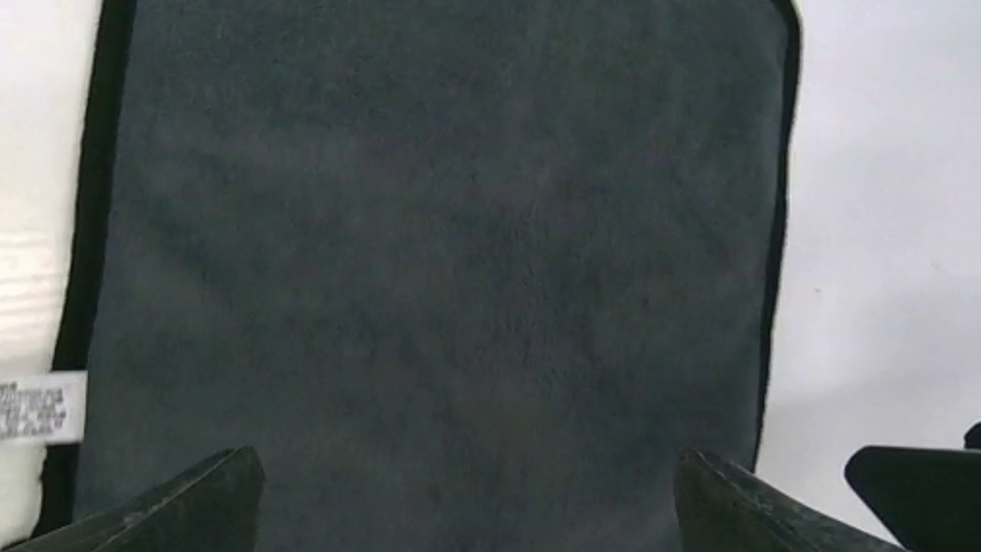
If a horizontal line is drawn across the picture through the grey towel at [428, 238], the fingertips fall below it.
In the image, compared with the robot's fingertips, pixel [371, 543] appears lower.
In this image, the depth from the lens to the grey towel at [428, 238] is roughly 28 cm.
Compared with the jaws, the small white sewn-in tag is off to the left.
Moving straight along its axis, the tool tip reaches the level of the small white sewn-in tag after 6 cm.
